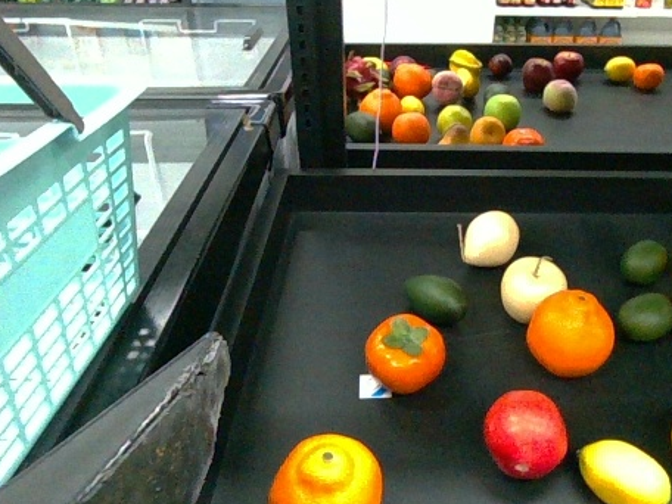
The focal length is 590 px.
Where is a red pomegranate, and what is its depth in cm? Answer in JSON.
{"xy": [523, 431], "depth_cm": 54.2}
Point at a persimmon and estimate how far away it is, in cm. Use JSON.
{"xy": [403, 354], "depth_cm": 63.2}
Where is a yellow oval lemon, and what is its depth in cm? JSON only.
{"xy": [624, 476], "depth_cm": 53.0}
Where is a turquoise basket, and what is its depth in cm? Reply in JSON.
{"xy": [24, 273], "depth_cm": 36.1}
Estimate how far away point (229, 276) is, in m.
0.72
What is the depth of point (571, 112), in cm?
148.3
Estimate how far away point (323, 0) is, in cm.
89.3
